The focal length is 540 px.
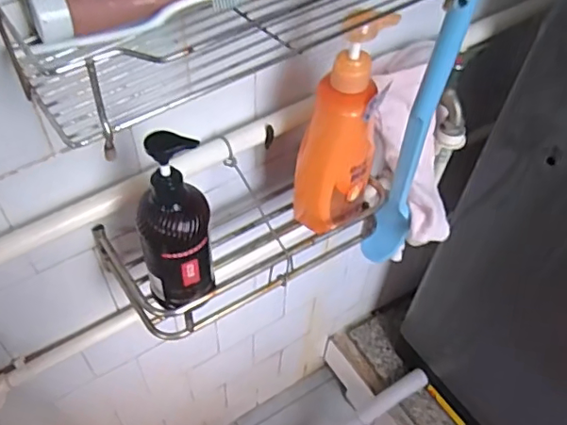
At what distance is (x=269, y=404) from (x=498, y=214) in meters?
0.764

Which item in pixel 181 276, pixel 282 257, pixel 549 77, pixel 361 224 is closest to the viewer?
pixel 181 276

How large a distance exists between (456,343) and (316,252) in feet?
1.901

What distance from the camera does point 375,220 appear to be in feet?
2.256

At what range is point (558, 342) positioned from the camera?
0.875 metres

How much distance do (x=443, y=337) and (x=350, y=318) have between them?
0.242 meters

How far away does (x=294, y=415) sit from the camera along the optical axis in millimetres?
1353

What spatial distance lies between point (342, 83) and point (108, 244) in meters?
0.301

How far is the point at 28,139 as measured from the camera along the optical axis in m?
0.481

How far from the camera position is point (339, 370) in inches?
53.88

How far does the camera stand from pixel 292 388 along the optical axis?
53.49 inches

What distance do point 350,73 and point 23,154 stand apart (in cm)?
31.4

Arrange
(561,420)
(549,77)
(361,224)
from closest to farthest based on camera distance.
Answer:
(361,224)
(549,77)
(561,420)

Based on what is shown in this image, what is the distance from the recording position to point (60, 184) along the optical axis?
20.75 inches

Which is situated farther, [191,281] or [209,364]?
[209,364]

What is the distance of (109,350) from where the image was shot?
0.780 m

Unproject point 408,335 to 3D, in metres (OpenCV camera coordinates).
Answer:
(0.263, 0.265, 1.184)

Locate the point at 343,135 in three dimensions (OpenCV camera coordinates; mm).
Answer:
(58, -76, 556)

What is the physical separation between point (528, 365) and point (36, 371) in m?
0.780

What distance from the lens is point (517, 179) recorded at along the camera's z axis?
836 millimetres

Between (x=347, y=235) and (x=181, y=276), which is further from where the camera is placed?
(x=347, y=235)

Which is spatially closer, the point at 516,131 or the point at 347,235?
the point at 347,235

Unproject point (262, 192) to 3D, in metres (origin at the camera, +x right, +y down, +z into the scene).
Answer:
(-0.029, -0.025, 0.717)
